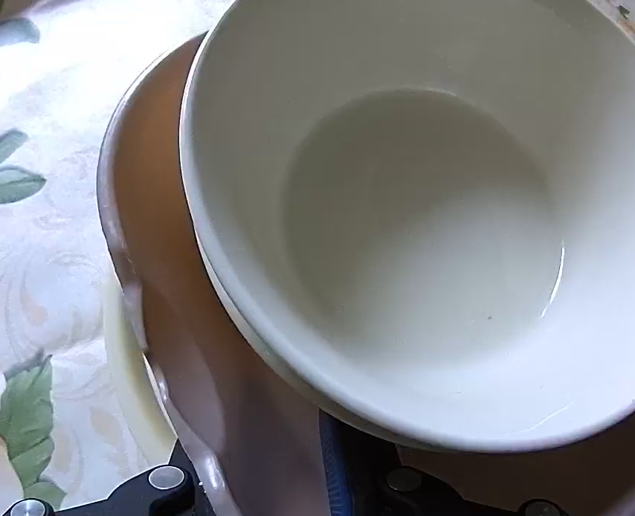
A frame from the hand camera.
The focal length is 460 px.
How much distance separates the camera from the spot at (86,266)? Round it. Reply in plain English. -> Close to 7 inches.
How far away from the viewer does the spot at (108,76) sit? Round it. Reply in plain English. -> Close to 9 inches.
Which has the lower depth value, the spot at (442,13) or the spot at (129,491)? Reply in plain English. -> Pretty sure it's the spot at (129,491).
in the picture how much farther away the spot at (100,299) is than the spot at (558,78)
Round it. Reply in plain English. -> 2 inches farther.
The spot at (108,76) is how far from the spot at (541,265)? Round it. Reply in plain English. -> About 9 inches, straight-line.
